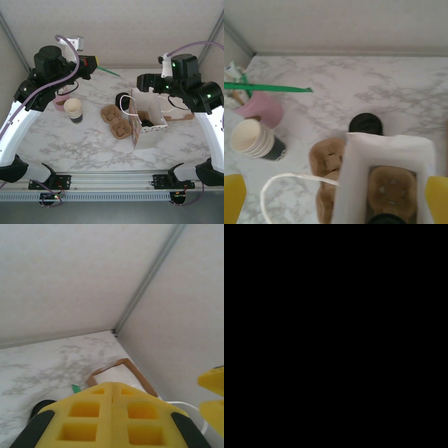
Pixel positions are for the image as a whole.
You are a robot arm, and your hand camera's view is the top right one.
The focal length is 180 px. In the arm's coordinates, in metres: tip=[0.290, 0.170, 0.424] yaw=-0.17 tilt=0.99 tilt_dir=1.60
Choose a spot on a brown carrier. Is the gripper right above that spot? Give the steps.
Brown carrier: at (391, 186)
Spot straight below the gripper: (383, 212)
Error right in the image ~ 0.024 m
Error up in the image ~ 0.057 m
Image right, in the arm's axes = (cos(yaw), sin(yaw)) = (cos(-0.17), sin(-0.17)) = (0.986, -0.169)
Image up, in the arm's axes = (-sin(yaw), cos(yaw)) = (0.169, 0.986)
Move = error right * image right + error up * image up = 0.024 * (0.986, -0.169) + 0.057 * (0.169, 0.986) = (0.033, 0.052) m
New position = tip + move = (0.290, 0.170) + (0.033, 0.052) = (0.323, 0.222) m
Distance to move = sqrt(0.033**2 + 0.052**2) = 0.062 m
Lined up (within 0.02 m)? 0.062 >= 0.02, so no
